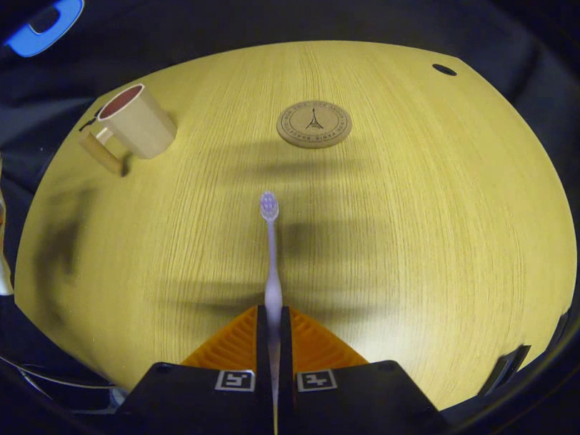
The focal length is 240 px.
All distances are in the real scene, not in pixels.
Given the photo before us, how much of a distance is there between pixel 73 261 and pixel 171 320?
0.699 feet

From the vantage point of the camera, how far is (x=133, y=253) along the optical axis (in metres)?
0.222

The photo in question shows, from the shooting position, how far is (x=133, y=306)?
0.197 m

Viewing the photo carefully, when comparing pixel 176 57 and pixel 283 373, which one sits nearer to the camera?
pixel 283 373

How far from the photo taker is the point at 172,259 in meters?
0.215

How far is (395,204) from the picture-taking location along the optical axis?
21.4 centimetres

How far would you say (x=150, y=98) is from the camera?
21.3 cm

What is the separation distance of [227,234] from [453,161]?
0.285 m

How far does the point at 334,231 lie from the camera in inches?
8.32

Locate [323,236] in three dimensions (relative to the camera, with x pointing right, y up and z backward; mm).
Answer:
(31, -19, -210)

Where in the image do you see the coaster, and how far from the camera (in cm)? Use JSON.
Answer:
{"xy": [313, 123], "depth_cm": 26.7}

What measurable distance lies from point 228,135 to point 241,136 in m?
0.019

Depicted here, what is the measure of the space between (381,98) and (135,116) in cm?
33.7

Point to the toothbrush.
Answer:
[271, 263]

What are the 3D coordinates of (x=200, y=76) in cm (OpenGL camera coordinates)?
(-17.8, 33.7, -36.7)

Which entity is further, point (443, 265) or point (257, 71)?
point (257, 71)

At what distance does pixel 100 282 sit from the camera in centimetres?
21.0

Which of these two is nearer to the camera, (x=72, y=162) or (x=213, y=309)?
(x=213, y=309)

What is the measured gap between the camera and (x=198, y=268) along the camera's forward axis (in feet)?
0.687
